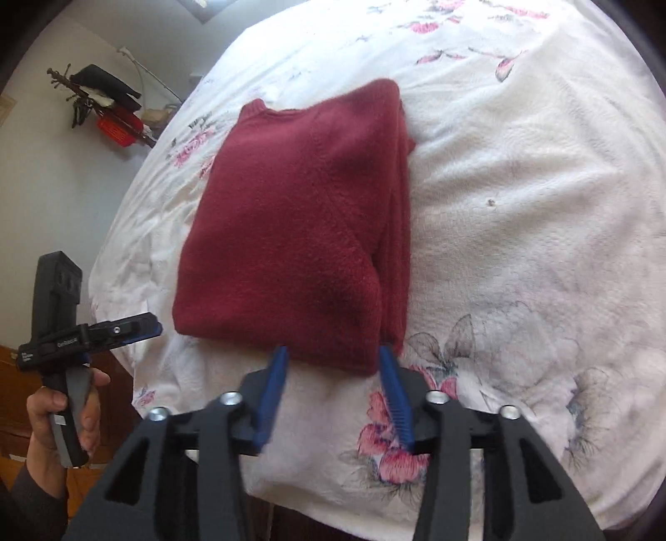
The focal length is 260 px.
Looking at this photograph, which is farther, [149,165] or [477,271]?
[149,165]

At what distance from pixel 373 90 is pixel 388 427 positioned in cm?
28.7

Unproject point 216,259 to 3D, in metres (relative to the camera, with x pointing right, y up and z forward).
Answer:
(-0.112, 0.024, 0.225)

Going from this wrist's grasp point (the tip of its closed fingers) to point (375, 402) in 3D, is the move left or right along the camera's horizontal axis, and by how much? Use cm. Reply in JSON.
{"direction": "right", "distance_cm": 3.0}

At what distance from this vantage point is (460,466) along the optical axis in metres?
0.05

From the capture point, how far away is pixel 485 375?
0.467 feet

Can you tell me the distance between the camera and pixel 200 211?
0.26 m

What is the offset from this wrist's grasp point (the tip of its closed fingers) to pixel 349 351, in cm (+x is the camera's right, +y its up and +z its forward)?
(1.0, -0.8, 3.8)

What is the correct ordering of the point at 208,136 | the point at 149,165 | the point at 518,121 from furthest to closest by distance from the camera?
the point at 149,165 → the point at 208,136 → the point at 518,121

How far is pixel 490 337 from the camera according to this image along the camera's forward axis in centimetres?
14.7

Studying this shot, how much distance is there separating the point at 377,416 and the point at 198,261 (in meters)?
0.22

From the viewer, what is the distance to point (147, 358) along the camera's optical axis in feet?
1.00

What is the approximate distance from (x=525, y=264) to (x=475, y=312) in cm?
5.2

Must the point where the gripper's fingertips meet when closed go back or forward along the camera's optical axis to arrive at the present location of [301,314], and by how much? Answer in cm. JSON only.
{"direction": "forward", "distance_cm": 5.3}

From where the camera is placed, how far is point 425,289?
7.05 inches

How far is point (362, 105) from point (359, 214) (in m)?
0.11

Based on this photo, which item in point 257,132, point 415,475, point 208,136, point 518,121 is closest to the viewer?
point 415,475

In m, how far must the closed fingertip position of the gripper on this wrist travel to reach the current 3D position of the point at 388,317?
0.06

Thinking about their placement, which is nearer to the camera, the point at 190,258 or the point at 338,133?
the point at 338,133

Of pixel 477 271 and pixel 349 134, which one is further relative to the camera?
pixel 349 134

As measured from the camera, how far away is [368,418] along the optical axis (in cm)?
17.2

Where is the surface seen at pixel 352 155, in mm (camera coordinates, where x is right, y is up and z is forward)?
(15, 103, 184)

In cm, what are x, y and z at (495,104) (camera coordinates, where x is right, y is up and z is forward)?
(17.3, 19.2, 18.0)

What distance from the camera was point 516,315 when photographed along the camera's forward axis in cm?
14.1

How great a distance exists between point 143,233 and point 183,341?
32.8 centimetres

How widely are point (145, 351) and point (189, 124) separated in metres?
0.68

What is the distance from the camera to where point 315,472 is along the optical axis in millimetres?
176
